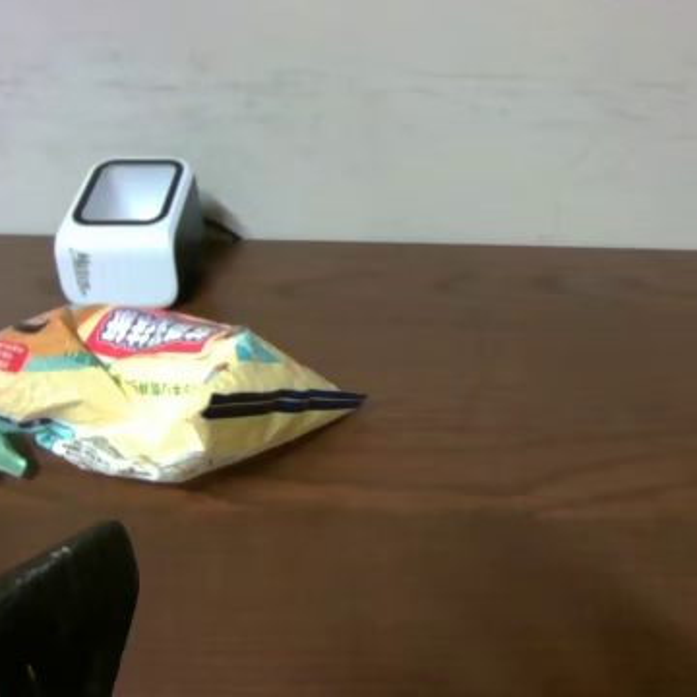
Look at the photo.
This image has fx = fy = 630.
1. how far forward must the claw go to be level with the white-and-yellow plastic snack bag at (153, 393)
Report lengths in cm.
21.3 centimetres
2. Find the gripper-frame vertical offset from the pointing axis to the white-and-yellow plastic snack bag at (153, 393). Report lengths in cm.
down 8.7 centimetres
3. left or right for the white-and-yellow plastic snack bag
left
